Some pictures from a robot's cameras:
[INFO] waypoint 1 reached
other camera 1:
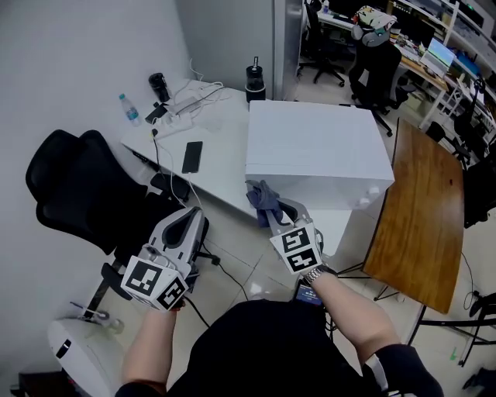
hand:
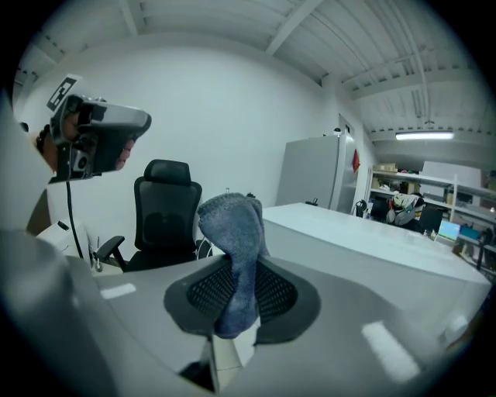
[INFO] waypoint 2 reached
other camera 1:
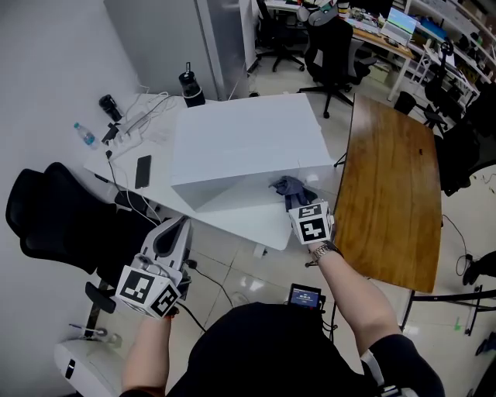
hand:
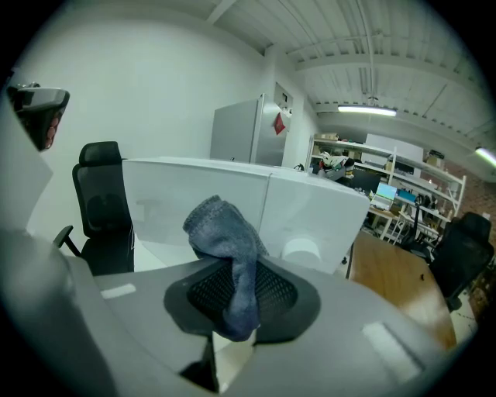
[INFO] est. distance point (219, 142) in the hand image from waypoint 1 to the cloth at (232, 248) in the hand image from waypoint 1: 39.6 in
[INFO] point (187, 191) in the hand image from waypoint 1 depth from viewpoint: 33.1 in
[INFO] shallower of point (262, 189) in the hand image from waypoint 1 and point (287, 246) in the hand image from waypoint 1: point (287, 246) in the hand image from waypoint 1
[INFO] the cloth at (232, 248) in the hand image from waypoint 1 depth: 3.6 in
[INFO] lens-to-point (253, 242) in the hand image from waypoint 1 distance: 3.7 in
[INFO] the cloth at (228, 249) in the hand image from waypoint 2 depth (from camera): 3.5 in
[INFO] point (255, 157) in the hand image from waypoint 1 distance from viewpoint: 41.8 in
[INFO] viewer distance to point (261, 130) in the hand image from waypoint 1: 40.6 in
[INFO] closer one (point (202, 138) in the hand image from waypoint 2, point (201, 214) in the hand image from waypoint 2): point (201, 214) in the hand image from waypoint 2
